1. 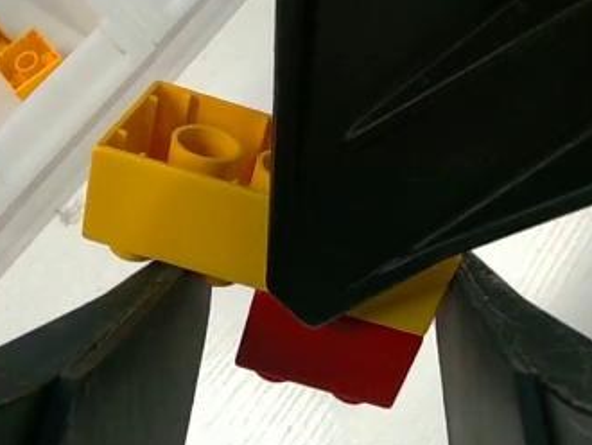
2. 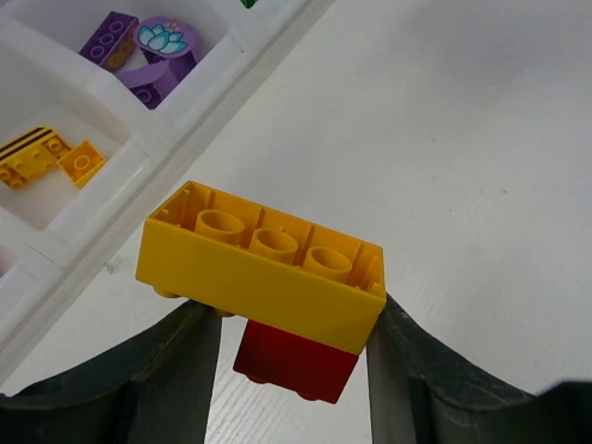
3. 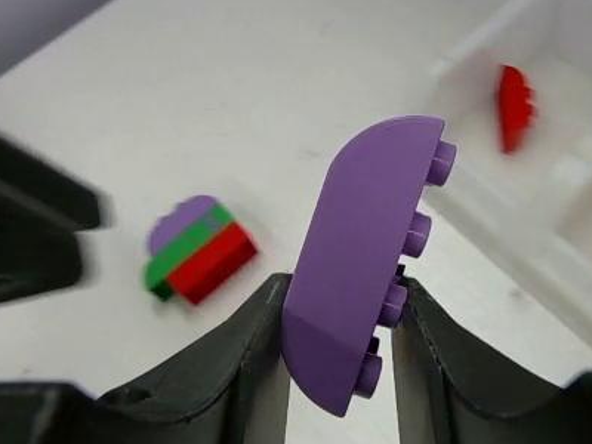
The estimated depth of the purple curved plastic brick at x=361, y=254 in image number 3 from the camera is 5 inches.
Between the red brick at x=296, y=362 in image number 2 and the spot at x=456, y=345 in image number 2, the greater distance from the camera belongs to the spot at x=456, y=345 in image number 2.
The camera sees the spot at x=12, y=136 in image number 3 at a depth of 21 inches.
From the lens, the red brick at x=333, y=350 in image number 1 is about 5 inches away.
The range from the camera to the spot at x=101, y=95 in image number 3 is 21 inches.
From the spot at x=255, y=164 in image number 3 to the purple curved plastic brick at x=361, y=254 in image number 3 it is 14 inches.
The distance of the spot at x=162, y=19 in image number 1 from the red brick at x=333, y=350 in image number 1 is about 11 inches.
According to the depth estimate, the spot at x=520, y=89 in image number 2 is 15 inches from the camera.
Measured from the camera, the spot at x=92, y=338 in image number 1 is 4 inches away.
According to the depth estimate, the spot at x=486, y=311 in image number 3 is 15 inches from the camera.
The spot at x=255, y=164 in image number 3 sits 19 inches from the camera.
